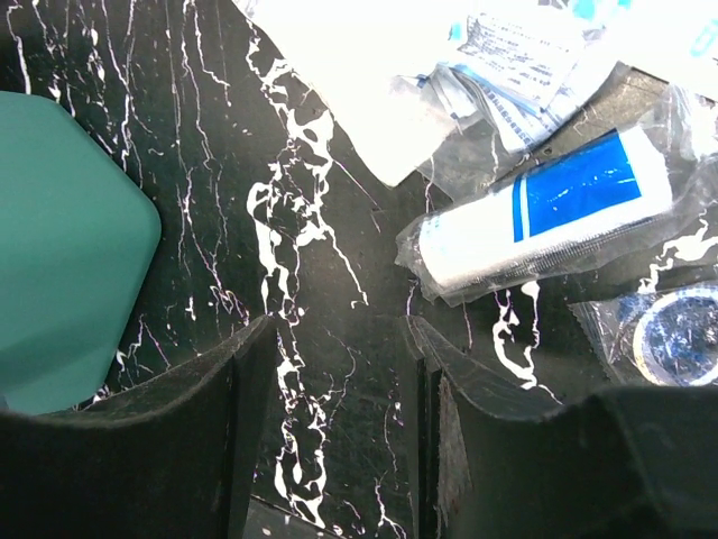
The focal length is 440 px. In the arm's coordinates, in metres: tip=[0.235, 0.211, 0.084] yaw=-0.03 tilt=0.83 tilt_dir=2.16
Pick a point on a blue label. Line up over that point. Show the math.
Blue label: at (539, 219)
Going straight down, the gripper lands at: (417, 280)
Gap right in the image ≈ 0.055 m
Gap up in the image ≈ 0.035 m
Image right, in the arm's axes = (cos(yaw), sin(yaw)) = (cos(-0.03), sin(-0.03)) = (1.000, -0.030)
Image up, in the arm's axes = (-sin(yaw), cos(yaw)) = (0.030, 1.000)
Move = gap right * image right + gap up * image up = 0.055 * (1.000, -0.030) + 0.035 * (0.030, 1.000) = (0.056, 0.033) m
Target = tip + move = (0.235, 0.211) + (0.056, 0.033) = (0.291, 0.244) m
Length of the move = sqrt(0.056^2 + 0.033^2) = 0.065 m
Already lined up (within 0.02 m)? 0.065 >= 0.02, so no
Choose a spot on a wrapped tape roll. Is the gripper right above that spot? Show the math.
Wrapped tape roll: at (673, 338)
Going straight down, the gripper lands at: (417, 280)
Gap right in the image ≈ 0.100 m
Gap up in the image ≈ -0.004 m
Image right, in the arm's axes = (cos(yaw), sin(yaw)) = (cos(-0.03), sin(-0.03)) = (1.000, -0.030)
Image up, in the arm's axes = (-sin(yaw), cos(yaw)) = (0.030, 1.000)
Move = gap right * image right + gap up * image up = 0.100 * (1.000, -0.030) + (-0.004) * (0.030, 1.000) = (0.100, -0.007) m
Target = tip + move = (0.235, 0.211) + (0.100, -0.007) = (0.335, 0.204) m
Length of the move = sqrt(0.100^2 + (-0.007)^2) = 0.100 m
Lined up (within 0.02 m)? 0.100 >= 0.02, so no
